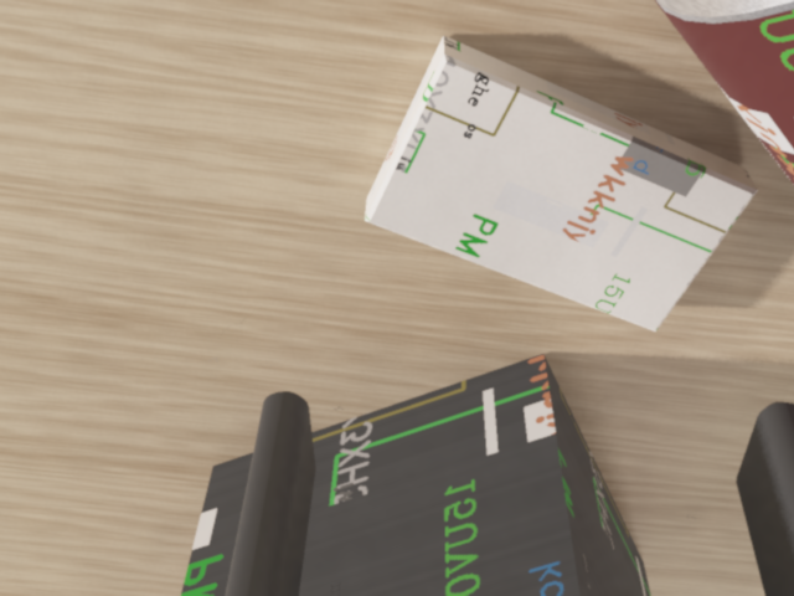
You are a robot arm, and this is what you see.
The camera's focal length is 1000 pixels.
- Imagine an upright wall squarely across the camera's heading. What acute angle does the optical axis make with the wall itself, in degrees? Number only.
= 35
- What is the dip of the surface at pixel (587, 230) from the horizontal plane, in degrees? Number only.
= 0
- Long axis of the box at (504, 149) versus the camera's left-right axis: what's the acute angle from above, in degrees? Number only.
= 23
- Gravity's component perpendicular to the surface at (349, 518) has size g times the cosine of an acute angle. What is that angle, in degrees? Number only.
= 90
